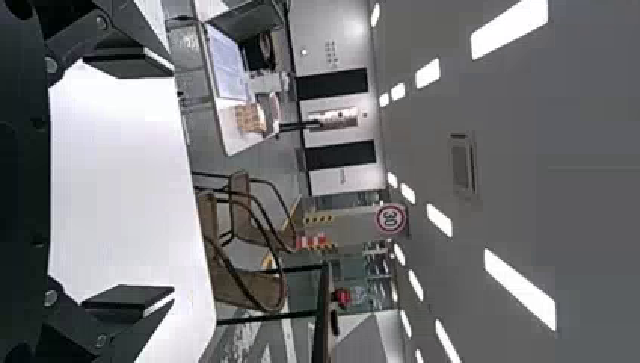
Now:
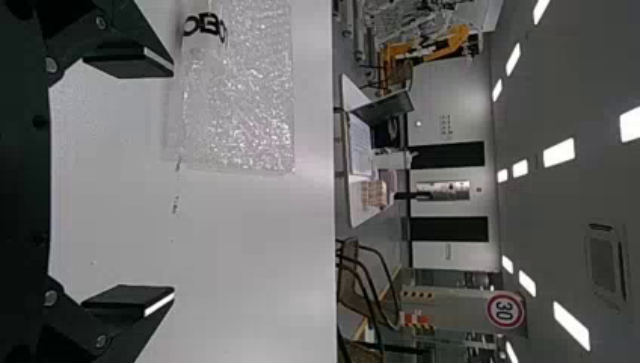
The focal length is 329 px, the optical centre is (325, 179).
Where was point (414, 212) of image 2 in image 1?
[308, 143]
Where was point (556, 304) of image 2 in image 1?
[429, 206]
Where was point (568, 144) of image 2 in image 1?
[434, 64]
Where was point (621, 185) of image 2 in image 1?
[473, 98]
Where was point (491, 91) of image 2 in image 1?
[370, 16]
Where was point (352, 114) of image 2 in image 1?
[209, 25]
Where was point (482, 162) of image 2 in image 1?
[366, 88]
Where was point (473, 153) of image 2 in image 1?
[357, 80]
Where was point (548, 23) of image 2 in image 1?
out of view
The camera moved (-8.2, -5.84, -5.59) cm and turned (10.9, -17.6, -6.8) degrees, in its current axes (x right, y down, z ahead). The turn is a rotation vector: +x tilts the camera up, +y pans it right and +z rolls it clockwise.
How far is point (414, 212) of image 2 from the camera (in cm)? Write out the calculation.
In image 1: (308, 143)
Lens distortion: small
Corrected for the turn = (308, 143) rotated by (-10.9, 17.6, 6.8) degrees = (412, 210)
Parallax in x = 412 - 414 = -2 px, too small to triangulate
Estimated depth ≈ 819.1 cm
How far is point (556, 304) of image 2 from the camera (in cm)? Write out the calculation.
In image 1: (429, 206)
Lens distortion: small
Corrected for the turn = (429, 206) rotated by (-10.9, 17.6, 6.8) degrees = (555, 303)
Parallax in x = 555 - 556 = -1 px, too small to triangulate
Estimated depth ≈ 483.4 cm
